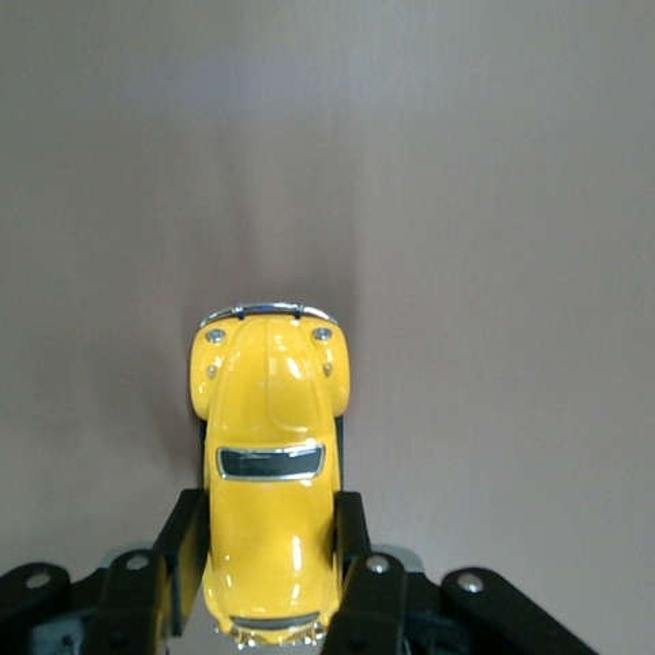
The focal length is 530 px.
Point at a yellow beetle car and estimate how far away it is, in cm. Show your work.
Position in the image: (270, 374)
Edge pixels: (204, 474), (340, 474)
Apparent size = 340 − 204 = 136 px
Actual size ≈ 3.7 cm
Distance = focal length × actual size / apparent size = 530 × 3.7 / 136 = 14.4 cm
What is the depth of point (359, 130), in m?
0.16
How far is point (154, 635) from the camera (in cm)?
8.9
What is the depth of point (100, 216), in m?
0.15
